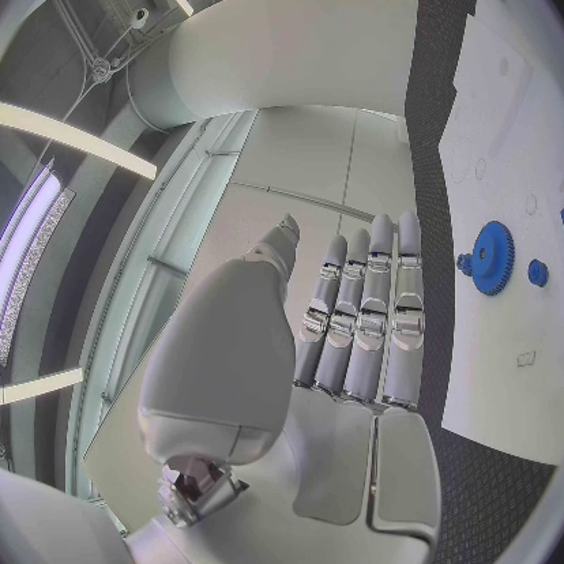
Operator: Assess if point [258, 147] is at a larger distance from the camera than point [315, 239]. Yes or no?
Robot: Yes.
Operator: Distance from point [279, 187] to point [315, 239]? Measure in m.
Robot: 0.4 metres.
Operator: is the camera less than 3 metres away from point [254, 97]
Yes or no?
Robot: Yes.
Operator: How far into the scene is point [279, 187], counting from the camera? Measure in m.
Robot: 1.3 metres.
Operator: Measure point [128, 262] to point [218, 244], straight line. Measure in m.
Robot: 1.1 metres.
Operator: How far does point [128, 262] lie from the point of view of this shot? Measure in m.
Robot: 1.5 metres.
